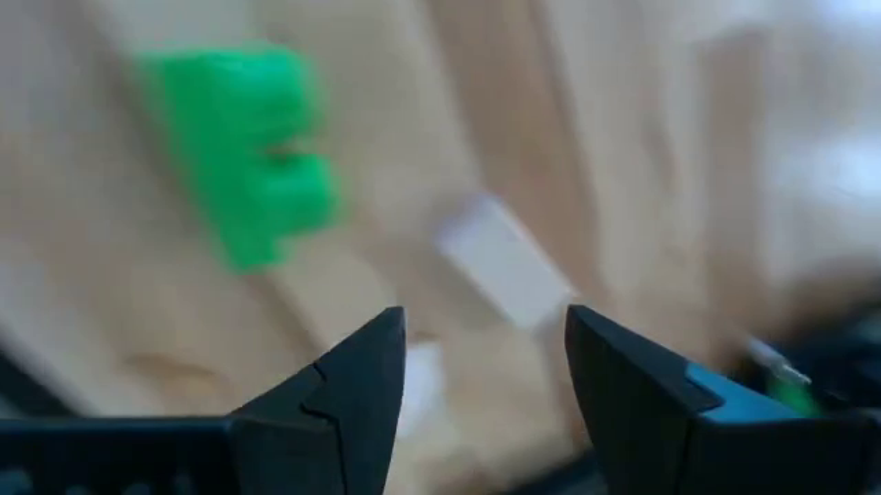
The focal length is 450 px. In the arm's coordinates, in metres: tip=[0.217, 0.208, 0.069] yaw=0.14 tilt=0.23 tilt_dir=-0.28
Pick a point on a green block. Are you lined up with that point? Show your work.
Green block: pixel (234, 98)
Spot straight below the gripper: (434, 212)
Error right in the picture ≈ -0.063 m
Error up in the picture ≈ 0.047 m
Picture right, in the arm's axes = (cos(yaw), sin(yaw)) = (cos(0.14), sin(0.14)) = (0.990, 0.140)
Picture up, in the arm's axes = (-sin(yaw), cos(yaw)) = (-0.140, 0.990)
Move = error right × picture right + error up × picture up = -0.063 × (0.990, 0.140) + 0.047 × (-0.140, 0.990) = (-0.069, 0.038) m
New position = tip + move = (0.217, 0.208) + (-0.069, 0.038) = (0.148, 0.246) m
Length of the move = √((-0.069)² + 0.038²) = 0.079 m
Lined up (within 0.02 m)? 0.079 ≥ 0.02, so no
